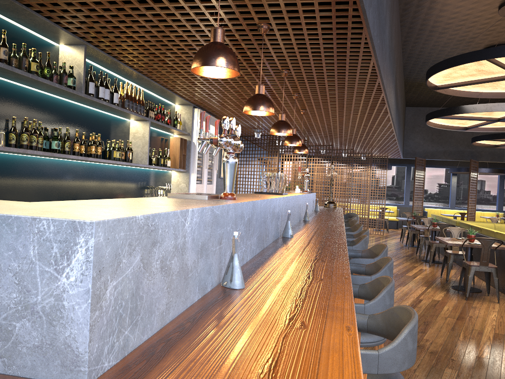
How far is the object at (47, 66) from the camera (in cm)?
363.6
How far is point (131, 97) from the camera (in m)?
4.99
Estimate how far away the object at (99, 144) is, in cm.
444.3
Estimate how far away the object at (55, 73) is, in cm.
381.7
